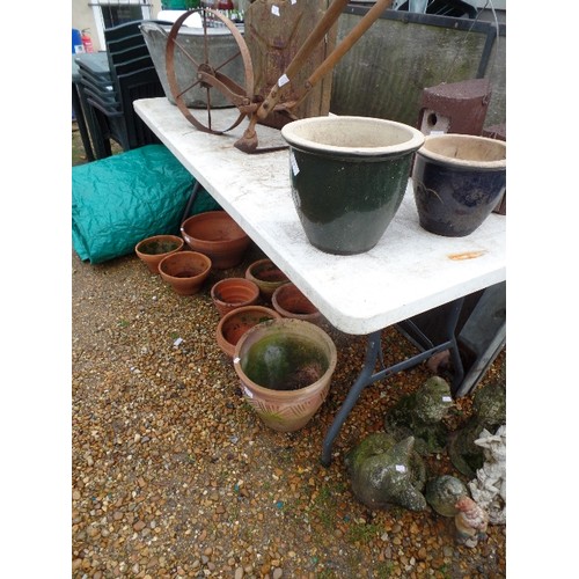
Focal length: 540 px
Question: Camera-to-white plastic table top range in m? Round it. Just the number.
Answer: 1.3

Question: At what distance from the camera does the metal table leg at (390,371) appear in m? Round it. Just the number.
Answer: 1.6

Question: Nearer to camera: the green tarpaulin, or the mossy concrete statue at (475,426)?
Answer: mossy concrete statue

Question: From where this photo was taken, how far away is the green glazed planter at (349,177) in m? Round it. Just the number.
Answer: 1.2

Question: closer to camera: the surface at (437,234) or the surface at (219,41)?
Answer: surface at (437,234)

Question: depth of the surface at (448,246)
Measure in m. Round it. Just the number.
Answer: 1.4

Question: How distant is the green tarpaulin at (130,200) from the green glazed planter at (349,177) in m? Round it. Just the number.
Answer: 1.6

